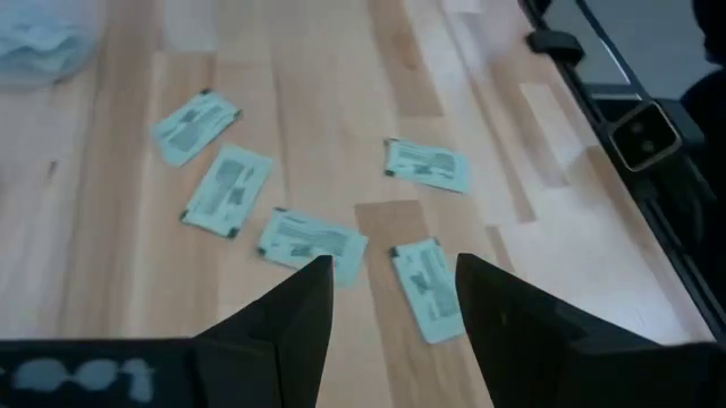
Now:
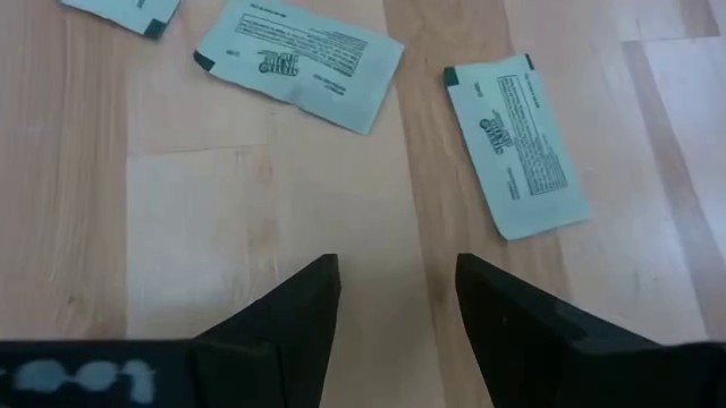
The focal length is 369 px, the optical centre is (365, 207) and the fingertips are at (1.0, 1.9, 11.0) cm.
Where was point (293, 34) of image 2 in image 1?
[308, 233]
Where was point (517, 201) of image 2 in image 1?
[434, 321]
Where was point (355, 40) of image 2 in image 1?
[342, 235]
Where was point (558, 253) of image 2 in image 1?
[459, 350]
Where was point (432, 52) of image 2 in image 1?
[383, 240]
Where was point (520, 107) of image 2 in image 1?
[432, 267]
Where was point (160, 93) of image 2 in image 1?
[235, 267]
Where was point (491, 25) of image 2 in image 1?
[415, 222]
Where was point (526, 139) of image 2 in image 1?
[436, 285]
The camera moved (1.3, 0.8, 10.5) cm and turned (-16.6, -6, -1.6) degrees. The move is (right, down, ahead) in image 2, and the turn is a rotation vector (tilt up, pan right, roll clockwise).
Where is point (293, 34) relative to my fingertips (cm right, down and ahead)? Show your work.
Match in image 1: (308, 233)
Lens distortion: small
Corrected for the turn = (308, 233) rotated by (16.6, 6, 1.6) degrees = (347, 124)
Disparity in y = 124 - 34 = 90 px
Pixels from centre = 124 - 207 = -83 px
Depth = (focal length * move down - pixels from centre * move ahead) / disparity = (369 * 0.8 - (-83) * 10.5) / 90 = (295.2 - (-871.5)) / 90 = 1166.7 / 90 = 13.0 cm
Right of the camera = (x - centre x) * depth / focal length = (293 - 365) * 13.0 / 369 = -2.5 cm
Down from the camera = (y - centre y) * depth / focal length = (34 - 207) * 13.0 / 369 = -6.1 cm
Offset = (right, down, depth) - fingertips = (-2.5, -6.1, 13.0) - (1.0, 1.9, 11.0) = (-3.5, -8.0, 2.0) cm
Between the fingers? no
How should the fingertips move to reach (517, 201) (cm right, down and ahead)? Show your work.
Match in image 1: (434, 321)
Lens distortion: small
Corrected for the turn = (434, 321) rotated by (16.6, 6, 1.6) degrees = (469, 214)
Disparity in x = 469 - 517 = -48 px
Pixels from centre = 469 - 365 = 104 px
Depth = (focal length * move right - pixels from centre * move ahead) / disparity = (369 * 1.3 - 104 * 10.5) / (-48) = (479.7 - 1092) / (-48) = -612.3 / (-48) = 12.8 cm
Right of the camera = (x - centre x) * depth / focal length = (517 - 365) * 12.8 / 369 = 5.3 cm
Down from the camera = (y - centre y) * depth / focal length = (201 - 207) * 12.8 / 369 = -0.2 cm
Offset = (right, down, depth) - fingertips = (5.3, -0.2, 12.8) - (1.0, 1.9, 11.0) = (4.3, -2.1, 1.8) cm
Between the fingers? no
